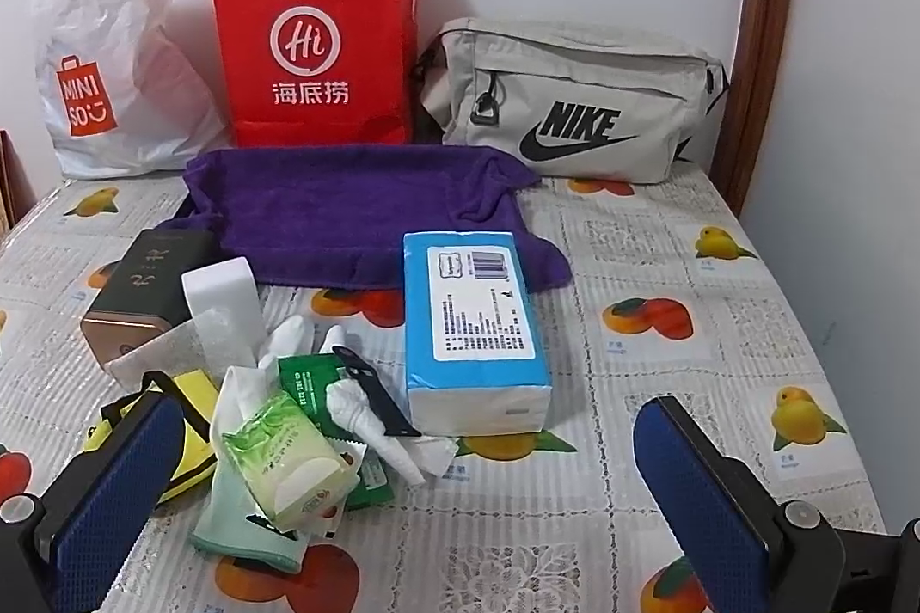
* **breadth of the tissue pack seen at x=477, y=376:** 0.085 m.
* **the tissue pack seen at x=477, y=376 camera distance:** 0.308 m.
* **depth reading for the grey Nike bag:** 0.568 m.
